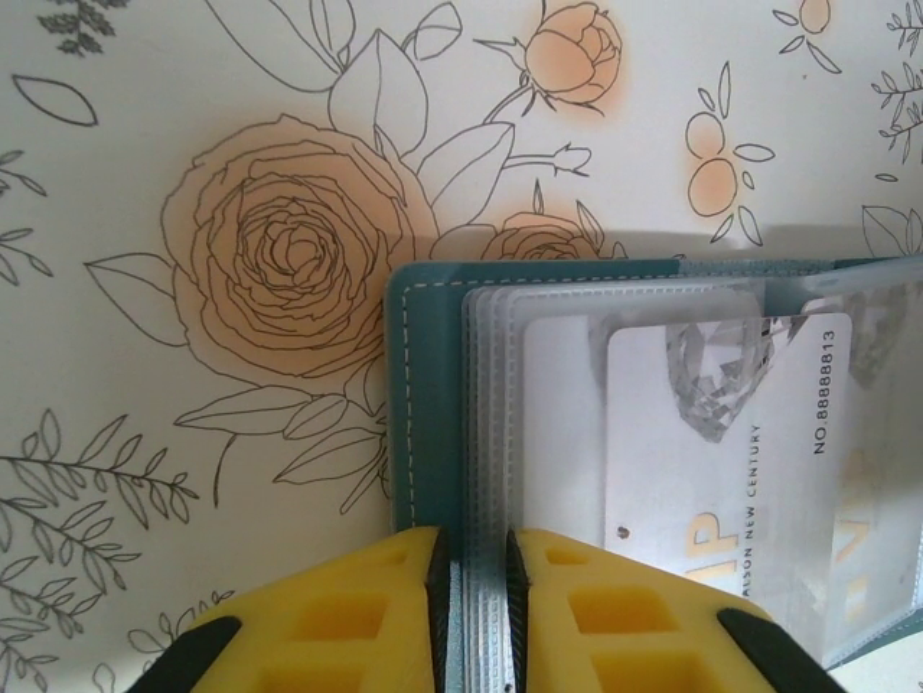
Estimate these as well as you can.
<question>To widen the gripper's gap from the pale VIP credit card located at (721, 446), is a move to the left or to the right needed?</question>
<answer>left</answer>
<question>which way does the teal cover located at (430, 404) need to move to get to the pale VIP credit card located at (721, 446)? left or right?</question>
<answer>right</answer>
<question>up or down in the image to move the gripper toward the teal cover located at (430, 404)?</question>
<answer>up</answer>
